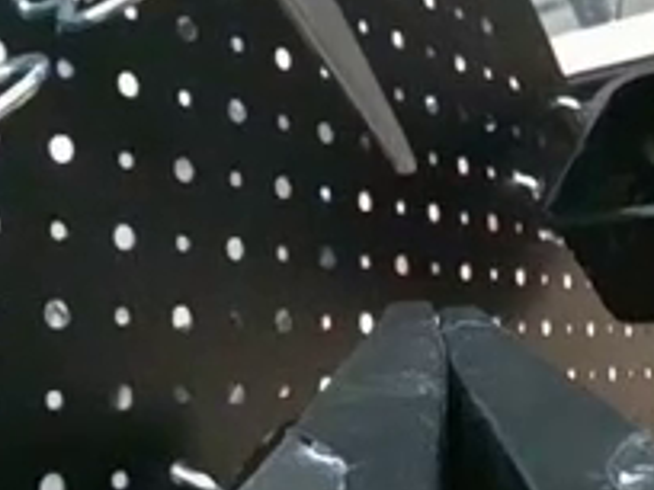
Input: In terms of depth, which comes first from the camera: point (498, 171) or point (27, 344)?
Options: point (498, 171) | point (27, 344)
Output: point (27, 344)
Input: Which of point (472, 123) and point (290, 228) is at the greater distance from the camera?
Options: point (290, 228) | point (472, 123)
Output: point (472, 123)
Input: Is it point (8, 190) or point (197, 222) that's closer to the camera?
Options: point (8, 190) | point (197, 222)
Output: point (8, 190)
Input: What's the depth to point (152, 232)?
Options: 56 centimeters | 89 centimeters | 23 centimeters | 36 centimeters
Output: 23 centimeters
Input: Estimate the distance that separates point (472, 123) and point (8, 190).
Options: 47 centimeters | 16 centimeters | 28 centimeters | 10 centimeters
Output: 16 centimeters
